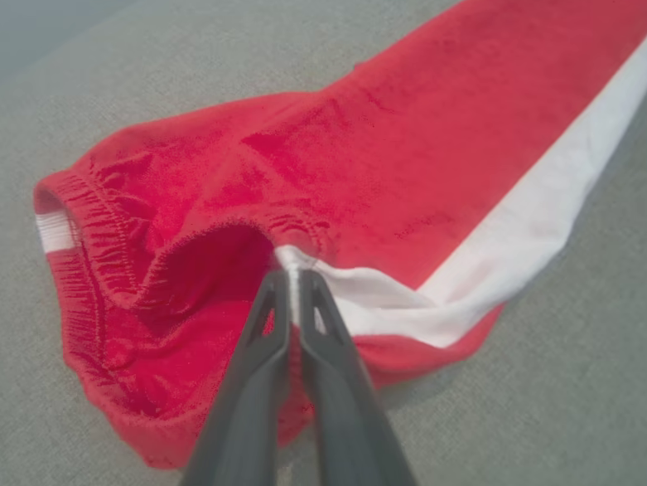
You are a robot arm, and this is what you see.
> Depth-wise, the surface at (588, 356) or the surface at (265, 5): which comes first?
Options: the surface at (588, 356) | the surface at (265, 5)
the surface at (588, 356)
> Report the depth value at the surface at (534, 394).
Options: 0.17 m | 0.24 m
0.17 m
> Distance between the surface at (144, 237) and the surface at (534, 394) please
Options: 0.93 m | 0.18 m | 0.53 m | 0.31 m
0.18 m
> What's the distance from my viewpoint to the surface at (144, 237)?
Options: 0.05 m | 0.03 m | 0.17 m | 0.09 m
0.17 m
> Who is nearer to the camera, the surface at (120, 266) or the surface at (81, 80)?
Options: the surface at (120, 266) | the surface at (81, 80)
the surface at (120, 266)
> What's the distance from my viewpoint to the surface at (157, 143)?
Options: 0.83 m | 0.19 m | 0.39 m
0.19 m
